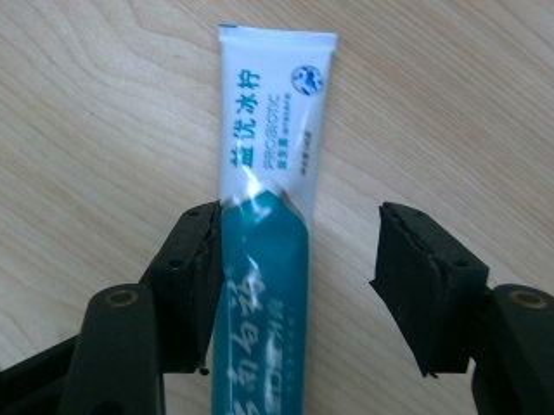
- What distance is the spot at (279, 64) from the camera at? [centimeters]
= 14.1
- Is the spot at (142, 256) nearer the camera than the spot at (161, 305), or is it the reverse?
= spot at (161, 305)
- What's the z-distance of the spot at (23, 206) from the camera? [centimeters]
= 14.5
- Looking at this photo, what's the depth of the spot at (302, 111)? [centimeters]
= 13.9
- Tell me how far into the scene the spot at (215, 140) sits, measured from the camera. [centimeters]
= 15.1
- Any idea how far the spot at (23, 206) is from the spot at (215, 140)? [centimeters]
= 8.0
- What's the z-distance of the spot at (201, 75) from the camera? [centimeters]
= 15.3
